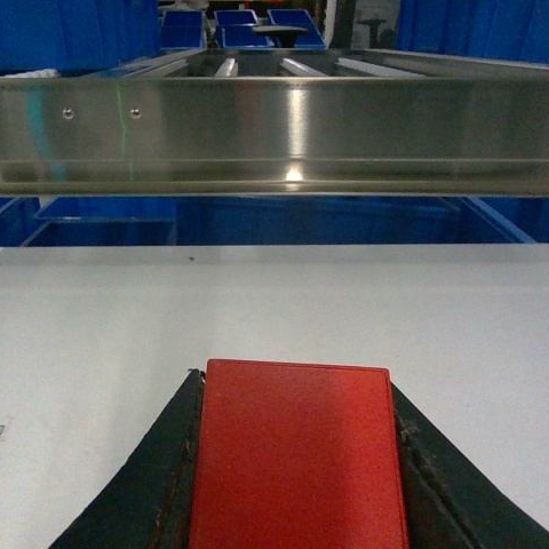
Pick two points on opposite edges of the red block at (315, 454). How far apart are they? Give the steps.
Actual size ~ 3.2 cm
Edge pixels: (198, 454), (397, 454)
Size in the image = 397 - 198 = 199 px
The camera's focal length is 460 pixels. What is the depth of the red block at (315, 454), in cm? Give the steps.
Depth = focal length * actual size / size in the image = 460 * 3.2 / 199 = 7.4 cm
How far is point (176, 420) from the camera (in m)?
0.077
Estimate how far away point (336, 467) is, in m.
0.075
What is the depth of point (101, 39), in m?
0.778
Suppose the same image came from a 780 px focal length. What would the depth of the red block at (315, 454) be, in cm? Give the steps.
Depth = focal length * actual size / size in the image = 780 * 3.2 / 199 = 12.5 cm
